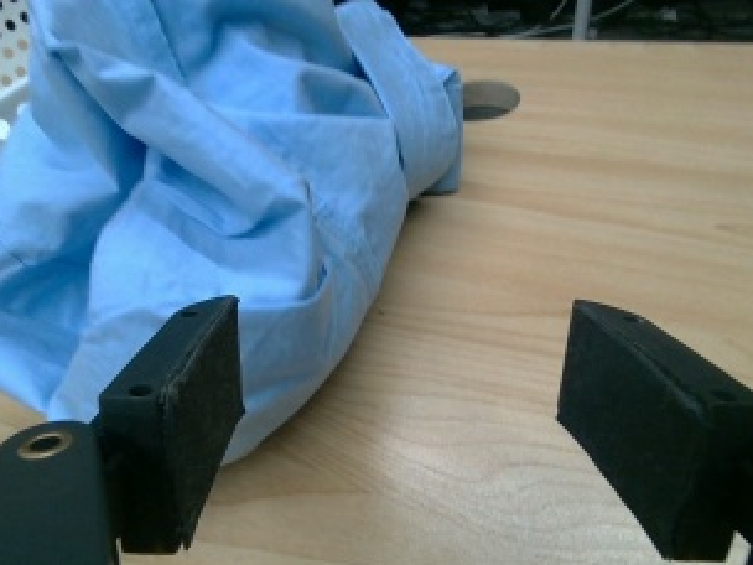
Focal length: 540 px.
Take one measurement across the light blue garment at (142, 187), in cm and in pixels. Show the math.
Physical size ≈ 14.6 cm
Opposite edges: (9, 143), (383, 268)
Size in the image = √((383 − 9)² + (268 − 143)²) = 394 px
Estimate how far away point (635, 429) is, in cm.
7.7
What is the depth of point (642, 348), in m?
0.08
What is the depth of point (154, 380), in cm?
7.0
